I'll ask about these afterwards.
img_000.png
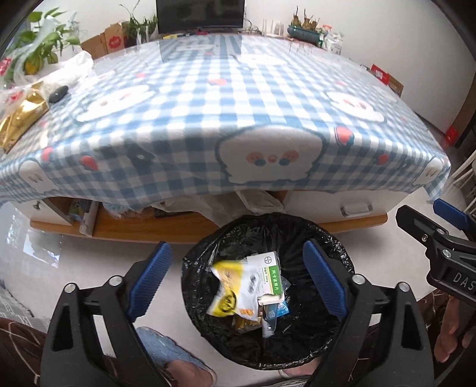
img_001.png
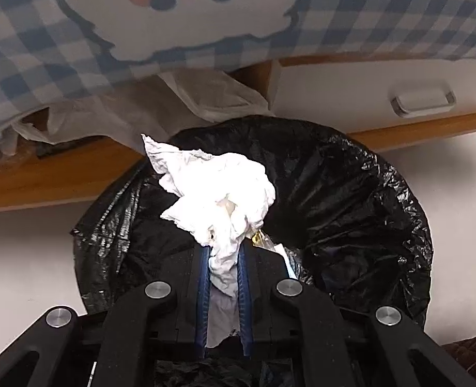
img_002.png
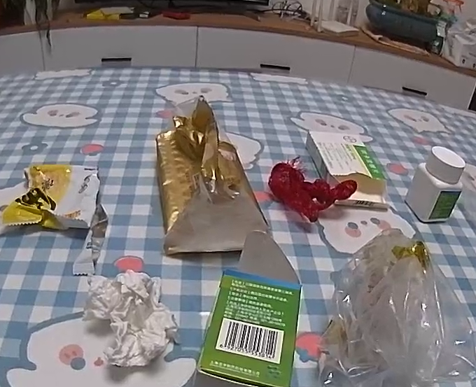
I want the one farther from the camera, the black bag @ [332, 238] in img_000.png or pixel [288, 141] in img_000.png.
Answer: the black bag @ [332, 238] in img_000.png
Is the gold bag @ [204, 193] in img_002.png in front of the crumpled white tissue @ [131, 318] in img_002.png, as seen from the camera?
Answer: nope
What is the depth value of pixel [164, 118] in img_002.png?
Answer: around 20.2 inches
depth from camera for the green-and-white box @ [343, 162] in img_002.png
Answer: around 16.8 inches
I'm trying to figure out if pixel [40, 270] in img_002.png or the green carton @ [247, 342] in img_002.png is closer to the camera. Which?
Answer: the green carton @ [247, 342] in img_002.png
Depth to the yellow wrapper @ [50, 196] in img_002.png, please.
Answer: around 14.3 inches
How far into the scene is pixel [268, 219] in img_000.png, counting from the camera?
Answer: around 12.6 inches
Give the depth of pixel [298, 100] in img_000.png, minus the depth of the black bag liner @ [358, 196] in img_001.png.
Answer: -4.8 inches
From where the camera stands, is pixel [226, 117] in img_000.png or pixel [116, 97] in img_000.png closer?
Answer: pixel [226, 117] in img_000.png
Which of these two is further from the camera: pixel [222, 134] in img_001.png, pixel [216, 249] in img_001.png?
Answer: pixel [222, 134] in img_001.png
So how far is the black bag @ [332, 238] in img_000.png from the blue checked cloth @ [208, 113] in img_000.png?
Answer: around 11.8 inches
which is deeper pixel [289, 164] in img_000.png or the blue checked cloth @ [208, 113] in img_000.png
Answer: pixel [289, 164] in img_000.png
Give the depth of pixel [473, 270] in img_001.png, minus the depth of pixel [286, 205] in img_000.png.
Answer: 7.3 inches
